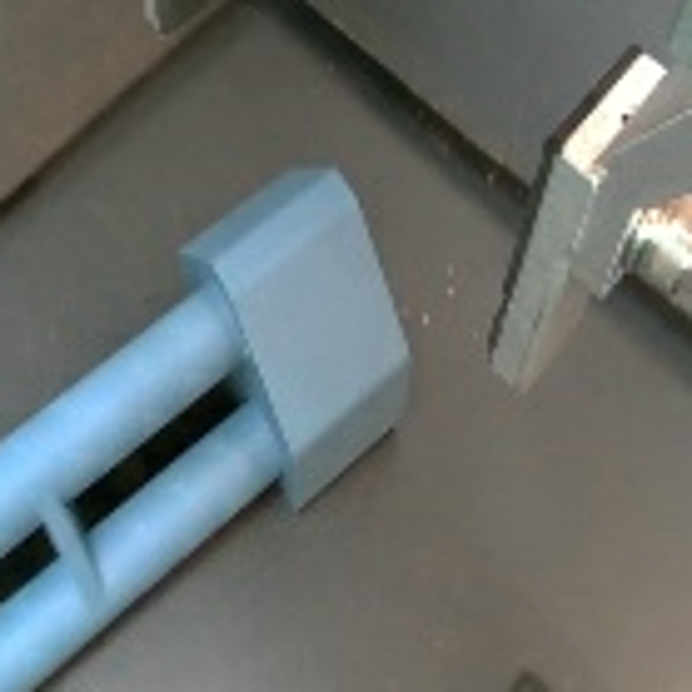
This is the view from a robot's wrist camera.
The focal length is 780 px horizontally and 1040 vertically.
Question: Is the separation between the spot at pixel (350, 654) and the camera under 30 centimeters?
Answer: Yes

Question: Determine whether the spot at pixel (654, 560) is positioned farther from the camera than the spot at pixel (470, 221).
Answer: No

Question: Is the spot at pixel (465, 535) or the spot at pixel (67, 226) the nearer one?
Answer: Comparing the spot at pixel (465, 535) and the spot at pixel (67, 226), the smaller distance from the camera belongs to the spot at pixel (465, 535).

Question: Of the spot at pixel (350, 510) and the spot at pixel (206, 42), which one is farther from the camera?
Answer: Looking at the spot at pixel (206, 42) and the spot at pixel (350, 510), the one further back is the spot at pixel (206, 42).

Question: Measure how far the spot at pixel (654, 560) and the spot at pixel (67, 226) are from each other. (in centimetres)
Answer: The distance separating the spot at pixel (654, 560) and the spot at pixel (67, 226) is roughly 21.0 centimeters.

